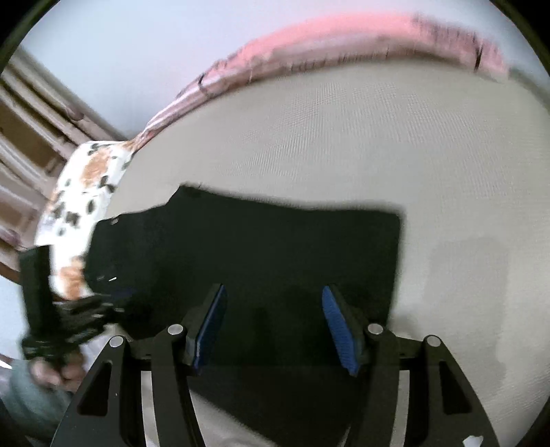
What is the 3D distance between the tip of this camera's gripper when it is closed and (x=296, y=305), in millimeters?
39

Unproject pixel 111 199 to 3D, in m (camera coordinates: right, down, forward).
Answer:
(-0.519, -0.106, 0.525)

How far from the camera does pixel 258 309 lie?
0.563 ft

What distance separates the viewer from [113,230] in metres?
0.311

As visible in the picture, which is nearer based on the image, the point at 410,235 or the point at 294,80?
the point at 410,235

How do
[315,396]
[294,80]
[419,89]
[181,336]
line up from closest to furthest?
[181,336] < [315,396] < [419,89] < [294,80]

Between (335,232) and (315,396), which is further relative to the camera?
(335,232)

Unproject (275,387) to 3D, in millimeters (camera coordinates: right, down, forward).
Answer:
(1, 121, 133)

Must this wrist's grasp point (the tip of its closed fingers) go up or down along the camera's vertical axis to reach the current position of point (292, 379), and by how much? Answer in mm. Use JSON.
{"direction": "down", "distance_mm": 74}

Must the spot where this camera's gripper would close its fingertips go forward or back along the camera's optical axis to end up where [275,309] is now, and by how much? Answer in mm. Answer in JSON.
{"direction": "forward", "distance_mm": 36}

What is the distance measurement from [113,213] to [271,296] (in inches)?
21.07

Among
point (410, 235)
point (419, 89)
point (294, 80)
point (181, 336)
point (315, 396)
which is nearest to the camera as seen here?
point (181, 336)

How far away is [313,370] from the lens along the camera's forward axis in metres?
0.129

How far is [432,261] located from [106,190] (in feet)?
2.625

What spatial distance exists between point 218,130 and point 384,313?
0.368m

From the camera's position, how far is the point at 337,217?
0.175m

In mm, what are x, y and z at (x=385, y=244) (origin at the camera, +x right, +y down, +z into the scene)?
(86, 9, 147)

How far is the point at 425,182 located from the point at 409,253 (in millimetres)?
70

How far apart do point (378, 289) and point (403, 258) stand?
0.106ft

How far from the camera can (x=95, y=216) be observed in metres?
0.497

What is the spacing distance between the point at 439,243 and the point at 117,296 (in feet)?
1.026

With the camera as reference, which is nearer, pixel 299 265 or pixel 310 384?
pixel 310 384

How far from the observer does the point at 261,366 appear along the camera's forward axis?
146mm

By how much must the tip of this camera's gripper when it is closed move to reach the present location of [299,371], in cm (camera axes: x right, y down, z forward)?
(1.8, 6.7, 0.4)

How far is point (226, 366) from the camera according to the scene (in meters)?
0.158

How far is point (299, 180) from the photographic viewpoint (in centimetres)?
21.4

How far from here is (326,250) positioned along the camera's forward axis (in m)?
0.167
